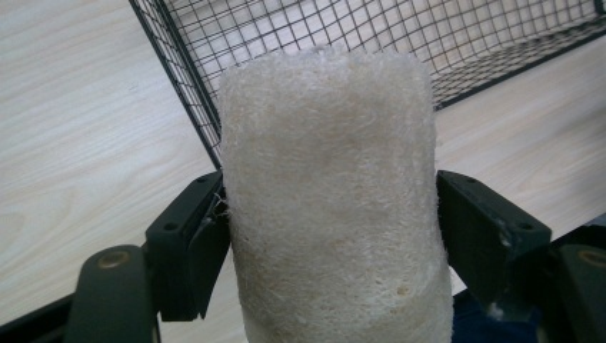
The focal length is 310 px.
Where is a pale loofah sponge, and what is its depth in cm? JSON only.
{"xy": [329, 143], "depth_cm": 6.9}
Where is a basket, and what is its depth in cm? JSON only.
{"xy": [480, 40], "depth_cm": 27.3}
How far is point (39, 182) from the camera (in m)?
0.234
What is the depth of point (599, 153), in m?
0.313
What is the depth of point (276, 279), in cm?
7.6
